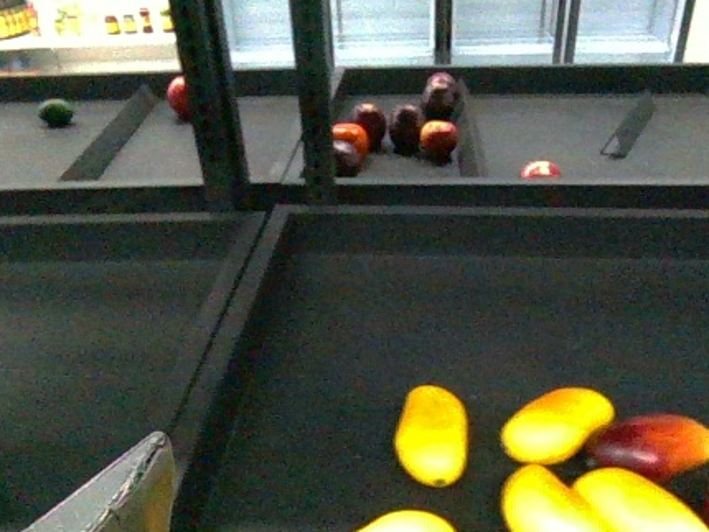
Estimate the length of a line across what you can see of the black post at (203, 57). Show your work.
True span ≈ 5.9 cm
Edges: (181, 62), (228, 53)
Apparent span = √((228 - 181)² + (62 - 53)²) = 48 px
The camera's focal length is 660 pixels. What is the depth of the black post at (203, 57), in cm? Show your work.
Distance from the camera = focal length · true span / apparent span = 660 · 5.9 / 48 = 81.1 cm
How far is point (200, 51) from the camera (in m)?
0.81
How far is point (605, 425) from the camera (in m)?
0.63
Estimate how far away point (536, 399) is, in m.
0.65
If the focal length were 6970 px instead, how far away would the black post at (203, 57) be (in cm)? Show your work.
Distance from the camera = focal length · true span / apparent span = 6970 · 5.9 / 48 = 856.7 cm
